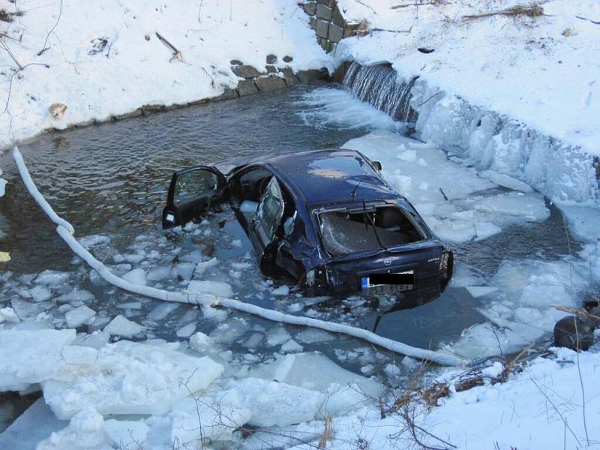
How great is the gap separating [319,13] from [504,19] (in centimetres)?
561

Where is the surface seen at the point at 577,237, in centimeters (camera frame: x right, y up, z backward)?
(376, -17, -815)

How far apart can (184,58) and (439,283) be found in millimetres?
10962

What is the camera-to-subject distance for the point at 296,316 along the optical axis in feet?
20.9

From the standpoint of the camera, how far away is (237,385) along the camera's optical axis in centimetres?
530

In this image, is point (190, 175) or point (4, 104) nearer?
point (190, 175)

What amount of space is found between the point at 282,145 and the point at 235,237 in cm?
422

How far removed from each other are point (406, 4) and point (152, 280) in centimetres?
1228

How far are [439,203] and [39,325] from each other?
590 cm

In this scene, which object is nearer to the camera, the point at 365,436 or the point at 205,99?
the point at 365,436

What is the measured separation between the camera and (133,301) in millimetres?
6836

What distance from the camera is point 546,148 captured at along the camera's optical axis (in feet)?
31.5

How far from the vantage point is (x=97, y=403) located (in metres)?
4.97

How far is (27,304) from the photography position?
677 centimetres

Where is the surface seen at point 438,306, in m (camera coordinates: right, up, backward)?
(1.51, -0.89, -6.55)

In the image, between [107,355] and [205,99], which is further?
[205,99]

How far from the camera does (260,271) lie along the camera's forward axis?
23.0ft

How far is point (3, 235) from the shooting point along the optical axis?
846 cm

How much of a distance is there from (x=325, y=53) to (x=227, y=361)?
1258 cm

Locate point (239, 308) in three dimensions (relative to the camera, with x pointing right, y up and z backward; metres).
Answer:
(-0.65, -0.90, -6.48)

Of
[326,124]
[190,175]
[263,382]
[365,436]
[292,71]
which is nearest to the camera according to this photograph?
[365,436]

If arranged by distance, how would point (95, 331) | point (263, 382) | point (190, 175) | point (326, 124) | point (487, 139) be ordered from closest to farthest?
1. point (263, 382)
2. point (95, 331)
3. point (190, 175)
4. point (487, 139)
5. point (326, 124)

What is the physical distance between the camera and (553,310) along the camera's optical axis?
6570mm
